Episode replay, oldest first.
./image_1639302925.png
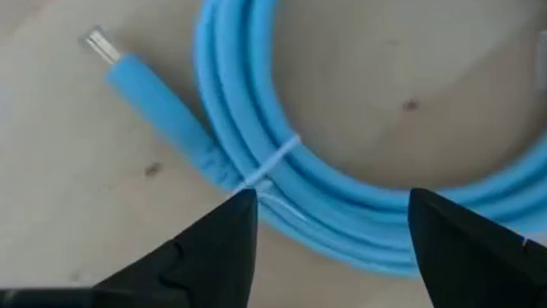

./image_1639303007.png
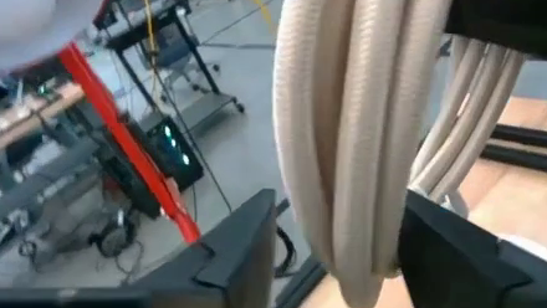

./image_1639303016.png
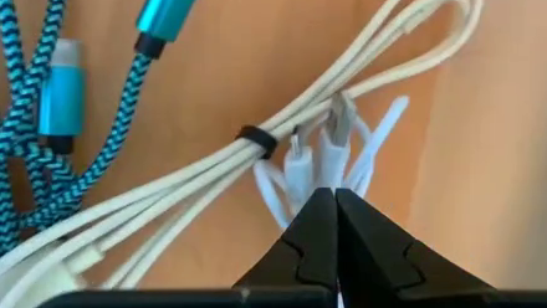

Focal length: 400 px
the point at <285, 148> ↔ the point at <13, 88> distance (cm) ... 7.4
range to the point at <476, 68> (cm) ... 14.9
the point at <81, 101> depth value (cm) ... 10.6
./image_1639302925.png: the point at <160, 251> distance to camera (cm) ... 7.3
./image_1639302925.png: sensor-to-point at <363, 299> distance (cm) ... 14.8
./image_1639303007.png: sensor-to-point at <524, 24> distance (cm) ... 11.8
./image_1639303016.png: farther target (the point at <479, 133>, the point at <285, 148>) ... point at <479, 133>
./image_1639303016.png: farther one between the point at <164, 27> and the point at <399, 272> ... point at <164, 27>
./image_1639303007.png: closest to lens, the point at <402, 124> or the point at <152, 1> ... point at <402, 124>
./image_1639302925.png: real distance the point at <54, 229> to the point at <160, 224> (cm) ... 3.6
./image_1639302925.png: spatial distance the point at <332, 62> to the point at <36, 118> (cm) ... 9.3
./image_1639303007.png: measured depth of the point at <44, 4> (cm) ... 21.8
